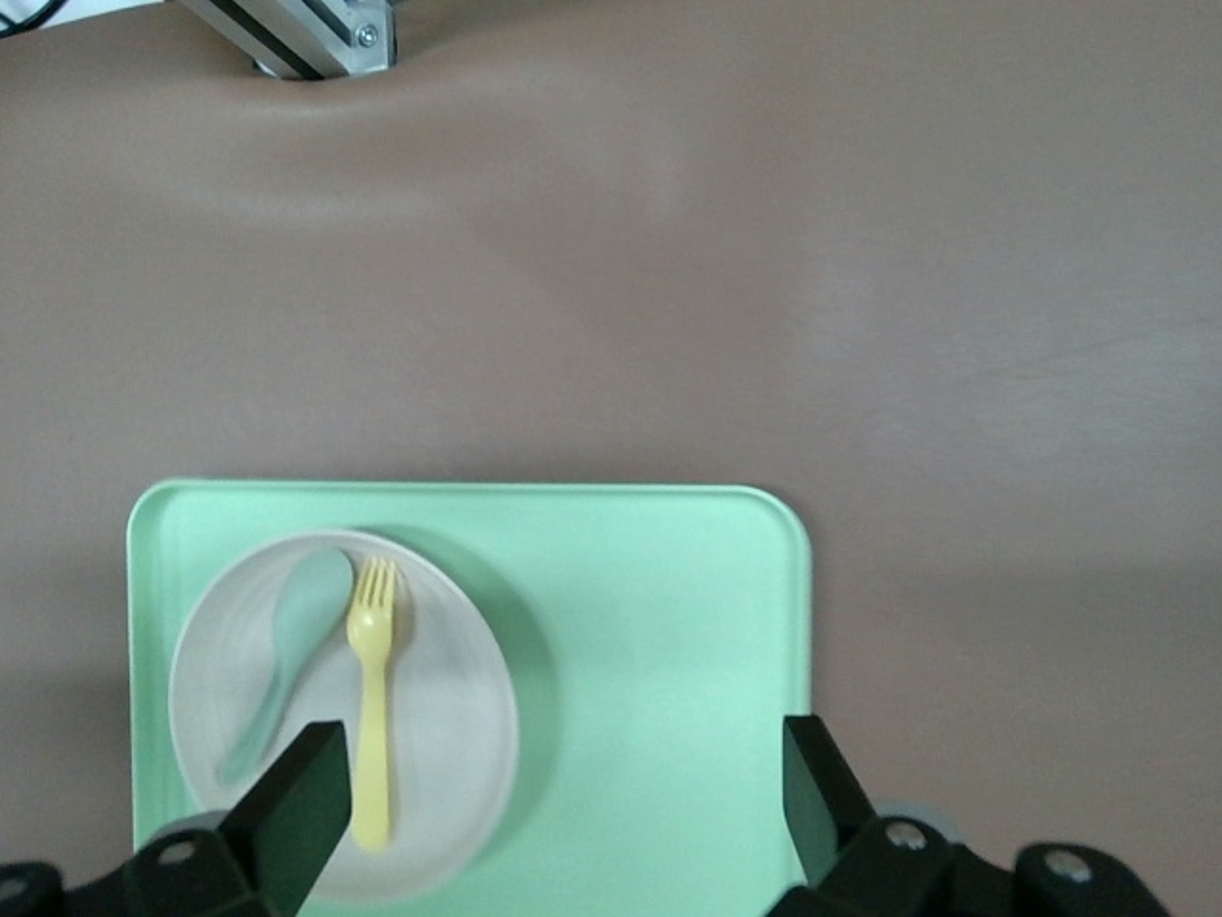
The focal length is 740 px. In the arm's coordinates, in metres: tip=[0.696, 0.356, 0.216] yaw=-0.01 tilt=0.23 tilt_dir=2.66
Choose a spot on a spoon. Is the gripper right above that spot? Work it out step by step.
Spoon: at (312, 602)
Spot straight below the gripper: (676, 573)
Offset right in the picture ≈ -0.184 m
Offset up in the picture ≈ -0.014 m
Picture right, in the arm's axes = (cos(yaw), sin(yaw)) = (cos(-0.01), sin(-0.01)) = (1.000, -0.010)
Picture up, in the arm's axes = (-sin(yaw), cos(yaw)) = (0.010, 1.000)
Move = offset right × picture right + offset up × picture up = -0.184 × (1.000, -0.010) + (-0.014) × (0.010, 1.000) = (-0.184, -0.012) m
New position = tip + move = (0.696, 0.356) + (-0.184, -0.012) = (0.512, 0.344) m
Distance to move = √((-0.184)² + (-0.012)²) = 0.184 m
Lined up (within 0.02 m)? 0.184 ≥ 0.02, so no
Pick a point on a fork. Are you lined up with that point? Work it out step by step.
Fork: at (371, 612)
Spot straight below the gripper: (676, 573)
Offset right in the picture ≈ -0.157 m
Offset up in the picture ≈ -0.021 m
Picture right, in the arm's axes = (cos(yaw), sin(yaw)) = (cos(-0.01), sin(-0.01)) = (1.000, -0.010)
Picture up, in the arm's axes = (-sin(yaw), cos(yaw)) = (0.010, 1.000)
Move = offset right × picture right + offset up × picture up = -0.157 × (1.000, -0.010) + (-0.021) × (0.010, 1.000) = (-0.157, -0.019) m
New position = tip + move = (0.696, 0.356) + (-0.157, -0.019) = (0.539, 0.337) m
Distance to move = √((-0.157)² + (-0.019)²) = 0.158 m
Lined up (within 0.02 m)? 0.158 ≥ 0.02, so no
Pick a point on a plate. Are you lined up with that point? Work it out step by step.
Plate: at (451, 715)
Spot straight below the gripper: (676, 573)
Offset right in the picture ≈ -0.121 m
Offset up in the picture ≈ -0.079 m
Picture right, in the arm's axes = (cos(yaw), sin(yaw)) = (cos(-0.01), sin(-0.01)) = (1.000, -0.010)
Picture up, in the arm's axes = (-sin(yaw), cos(yaw)) = (0.010, 1.000)
Move = offset right × picture right + offset up × picture up = -0.121 × (1.000, -0.010) + (-0.079) × (0.010, 1.000) = (-0.122, -0.078) m
New position = tip + move = (0.696, 0.356) + (-0.122, -0.078) = (0.574, 0.278) m
Distance to move = √((-0.122)² + (-0.078)²) = 0.145 m
Lined up (within 0.02 m)? 0.145 ≥ 0.02, so no
